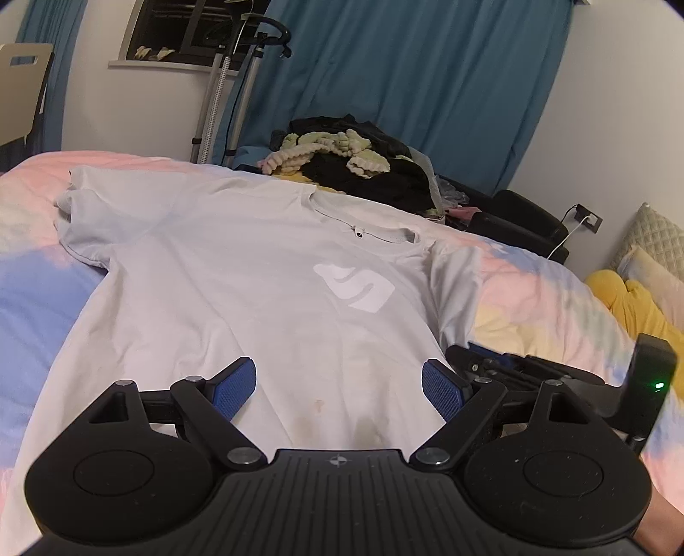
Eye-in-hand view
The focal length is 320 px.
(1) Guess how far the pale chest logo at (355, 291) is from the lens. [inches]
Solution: ~14.2in
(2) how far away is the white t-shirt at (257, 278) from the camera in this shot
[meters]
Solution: ~0.318m
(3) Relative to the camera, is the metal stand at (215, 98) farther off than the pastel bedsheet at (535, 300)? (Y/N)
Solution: Y
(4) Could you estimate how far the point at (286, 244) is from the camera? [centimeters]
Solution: ~39.7cm
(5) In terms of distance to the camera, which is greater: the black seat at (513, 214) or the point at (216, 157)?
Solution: The black seat at (513, 214)
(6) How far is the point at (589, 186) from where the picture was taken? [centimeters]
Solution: ~123.2cm
